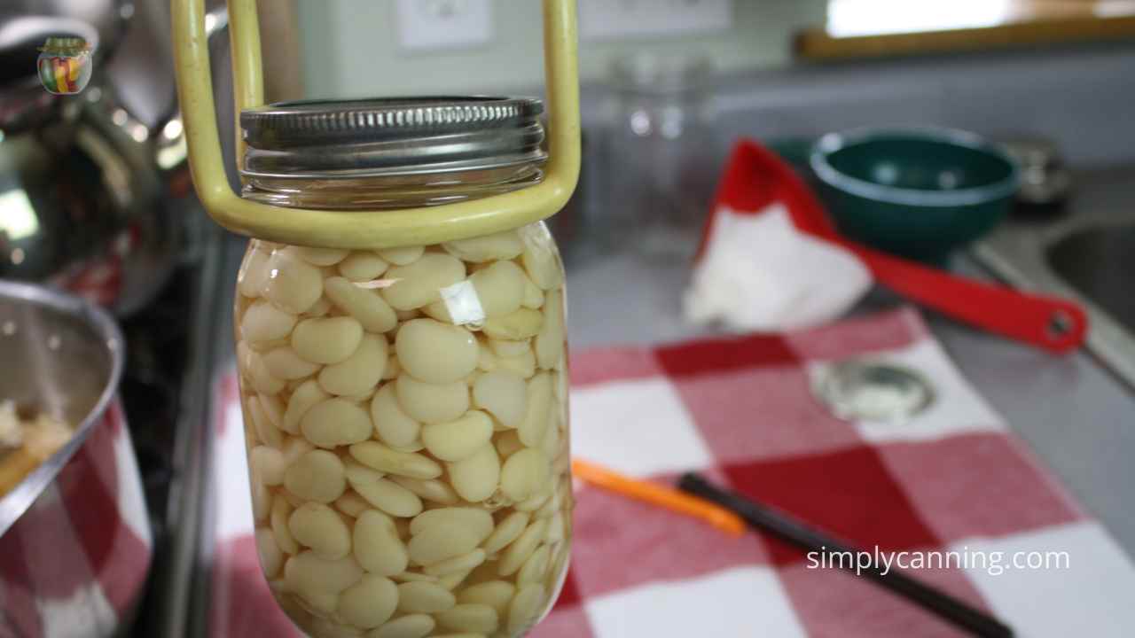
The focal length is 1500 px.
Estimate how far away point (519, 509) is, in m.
0.402
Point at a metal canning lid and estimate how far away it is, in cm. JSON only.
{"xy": [390, 136], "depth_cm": 36.7}
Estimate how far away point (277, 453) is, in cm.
39.6
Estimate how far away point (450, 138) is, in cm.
37.1
